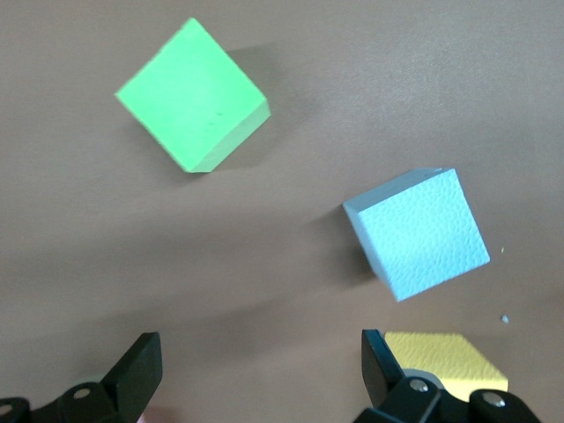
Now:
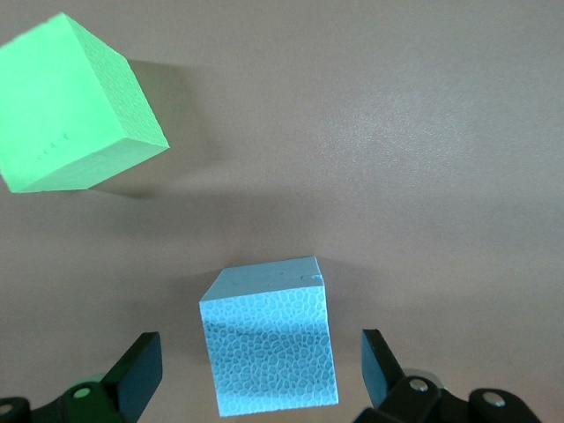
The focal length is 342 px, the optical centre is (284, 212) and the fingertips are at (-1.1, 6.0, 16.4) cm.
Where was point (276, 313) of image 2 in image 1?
[422, 202]
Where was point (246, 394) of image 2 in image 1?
[415, 275]
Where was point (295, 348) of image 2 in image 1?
[444, 225]
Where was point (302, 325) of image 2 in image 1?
[445, 205]
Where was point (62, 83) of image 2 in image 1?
[206, 72]
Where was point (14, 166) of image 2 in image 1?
[185, 149]
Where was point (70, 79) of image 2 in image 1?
[211, 68]
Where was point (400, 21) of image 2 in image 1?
out of view
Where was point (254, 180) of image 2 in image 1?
[346, 121]
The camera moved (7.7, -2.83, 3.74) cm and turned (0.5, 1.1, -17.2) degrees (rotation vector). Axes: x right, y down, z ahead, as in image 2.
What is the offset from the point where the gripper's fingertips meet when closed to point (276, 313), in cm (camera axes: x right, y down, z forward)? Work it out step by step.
Same point in image 1: (422, 202)
Lens distortion: small
With the camera's turn undone = (422, 202) rotated by (-0.5, -1.1, 17.2) degrees = (411, 245)
Disparity in x = 411 - 276 = 135 px
Pixels from centre = 411 - 284 = 127 px
Depth = (focal length * move right - pixels from centre * move ahead) / disparity = (342 * 7.7 - 127 * 3.74) / 135 = (2633.4 - 474.98) / 135 = 2158.42 / 135 = 16.0 cm
Right of the camera = (x - centre x) * depth / focal length = (276 - 284) * 16.0 / 342 = -0.4 cm
Down from the camera = (y - centre y) * depth / focal length = (313 - 212) * 16.0 / 342 = 4.7 cm
From the fingertips = (right, down, depth) - fingertips = (-0.4, 4.7, 16.0) - (-1.1, 6.0, 16.4) = (0.7, -1.3, -0.4) cm
Would the fingertips close on that exact spot? maybe
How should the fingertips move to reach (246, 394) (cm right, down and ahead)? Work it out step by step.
Same point in image 1: (415, 275)
Lens distortion: small
With the camera's turn undone = (415, 275) rotated by (-0.5, -1.1, 17.2) degrees = (383, 312)
Disparity in x = 383 - 246 = 137 px
Pixels from centre = 383 - 284 = 99 px
Depth = (focal length * move right - pixels from centre * move ahead) / disparity = (342 * 7.7 - 99 * 3.74) / 137 = (2633.4 - 370.26) / 137 = 2263.14 / 137 = 16.5 cm
Right of the camera = (x - centre x) * depth / focal length = (246 - 284) * 16.5 / 342 = -1.8 cm
Down from the camera = (y - centre y) * depth / focal length = (394 - 212) * 16.5 / 342 = 8.8 cm
From the fingertips = (right, down, depth) - fingertips = (-1.8, 8.8, 16.5) - (-1.1, 6.0, 16.4) = (-0.7, 2.8, 0.1) cm
Would the fingertips close on that exact spot? no
